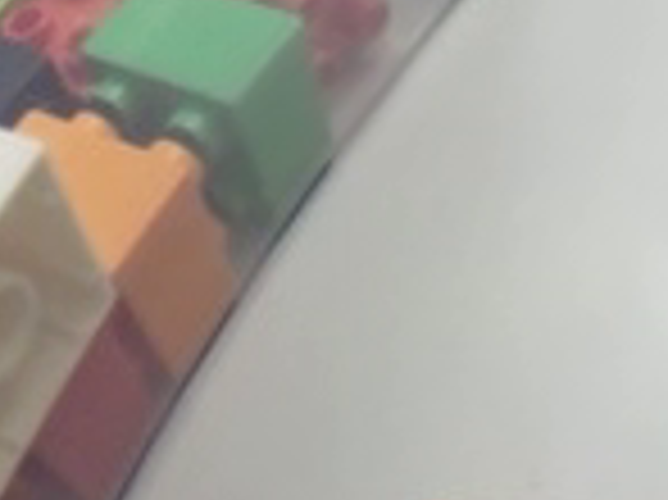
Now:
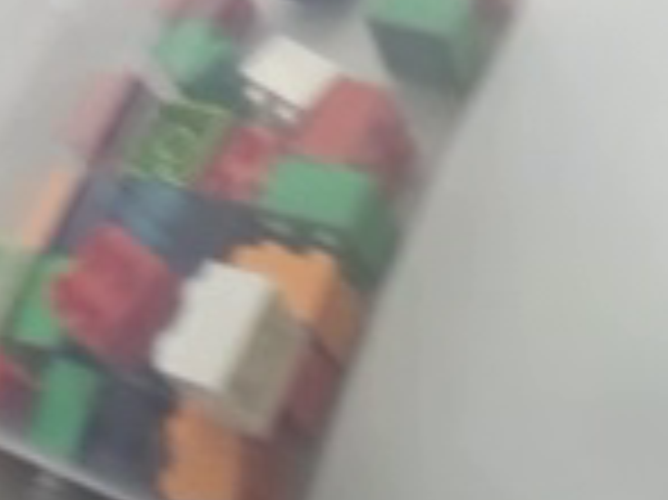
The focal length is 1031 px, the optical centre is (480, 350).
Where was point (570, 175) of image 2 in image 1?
[637, 113]
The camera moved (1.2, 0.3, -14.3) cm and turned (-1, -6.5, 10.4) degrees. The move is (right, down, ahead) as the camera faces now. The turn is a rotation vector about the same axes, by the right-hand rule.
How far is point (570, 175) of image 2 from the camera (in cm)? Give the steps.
Match in image 1: (637, 113)
Lens distortion: small
Corrected for the turn = (637, 113) rotated by (1, 6.5, -10.4) degrees = (711, 53)
Shift in x = 711 - 570 = 141 px
Pixels from centre = 711 - 480 = 231 px
Depth = (focal length * move right - pixels from centre * move ahead) / shift = (1031 * 1.2 - 231 * (-14.3)) / 141 = (1237.2 - (-3303.3)) / 141 = 4540.5 / 141 = 32.2 cm
